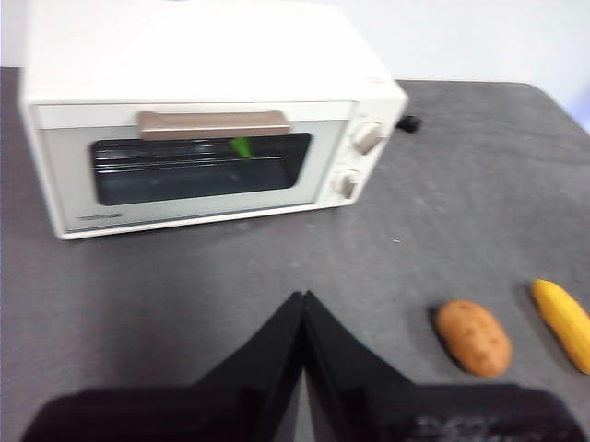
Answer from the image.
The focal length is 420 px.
Query: Would a gripper starting at the right edge of the image have less or more risk of hitting the potato than one at the left edge?
Result: more
Query: Suppose the yellow corn cob is rotated so it points at the potato. Does it then point right or left in the camera's view?
Result: left
Query: The yellow corn cob lands on which side, right or left, if the image is flipped top-to-bottom?
Result: right
